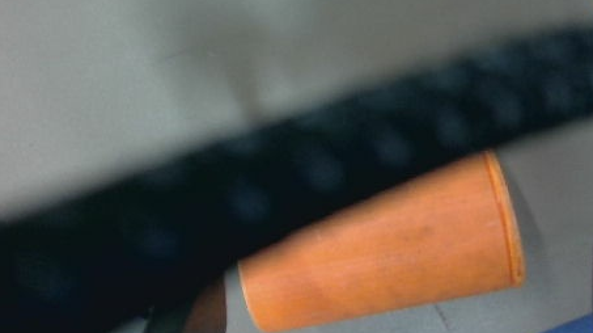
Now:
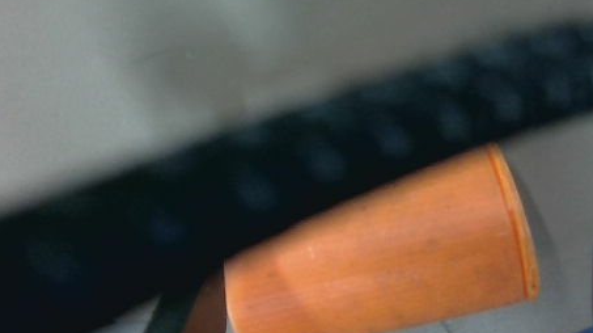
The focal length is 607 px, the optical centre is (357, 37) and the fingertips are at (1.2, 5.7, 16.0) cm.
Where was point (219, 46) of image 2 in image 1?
[240, 46]
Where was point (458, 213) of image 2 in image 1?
[452, 203]
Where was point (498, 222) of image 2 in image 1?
[488, 212]
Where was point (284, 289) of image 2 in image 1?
[293, 266]
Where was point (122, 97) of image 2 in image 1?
[151, 90]
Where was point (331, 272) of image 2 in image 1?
[336, 252]
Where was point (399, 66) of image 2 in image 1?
[399, 70]
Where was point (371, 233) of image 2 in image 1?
[373, 219]
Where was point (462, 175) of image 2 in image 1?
[458, 173]
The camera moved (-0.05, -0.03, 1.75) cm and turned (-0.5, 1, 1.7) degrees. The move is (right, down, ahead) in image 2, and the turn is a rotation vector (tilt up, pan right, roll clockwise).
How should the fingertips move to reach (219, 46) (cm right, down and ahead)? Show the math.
In image 1: (240, 46)
Lens distortion: small
Corrected for the turn = (240, 46) rotated by (0.5, -1, -1.7) degrees = (229, 44)
Parallax in x = 229 - 219 = 10 px
Pixels from centre = 229 - 357 = -128 px
Depth = (focal length × move right - pixels from centre × move ahead) / parallax = (607 × (-0.05) - (-128) × 1.75) / 10 = (-30.35 - (-224)) / 10 = 193.65 / 10 = 19.4 cm
Right of the camera = (x - centre x) × depth / focal length = (219 - 357) × 19.4 / 607 = -4.4 cm
Down from the camera = (y - centre y) × depth / focal length = (46 - 37) × 19.4 / 607 = 0.3 cm
From the fingertips = (right, down, depth) - fingertips = (-4.4, 0.3, 19.4) - (1.2, 5.7, 16.0) = (-5.6, -5.4, 3.4) cm
Would closing now pinch that exact spot? no
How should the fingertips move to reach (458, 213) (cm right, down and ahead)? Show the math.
In image 1: (452, 203)
Lens distortion: small
Corrected for the turn = (452, 203) rotated by (0.5, -1, -1.7) degrees = (446, 194)
Parallax in y = 194 - 213 = -19 px
Pixels from centre = 194 - 37 = 157 px
Depth = (focal length × move down - pixels from centre × move ahead) / parallax = (607 × (-0.03) - 157 × 1.75) / (-19) = (-18.21 - 274.75) / (-19) = -292.96 / (-19) = 15.4 cm
Right of the camera = (x - centre x) × depth / focal length = (458 - 357) × 15.4 / 607 = 2.6 cm
Down from the camera = (y - centre y) × depth / focal length = (213 - 37) × 15.4 / 607 = 4.5 cm
From the fingertips = (right, down, depth) - fingertips = (2.6, 4.5, 15.4) - (1.2, 5.7, 16.0) = (1.4, -1.2, -0.6) cm
Would closing now pinch that exact spot? maybe
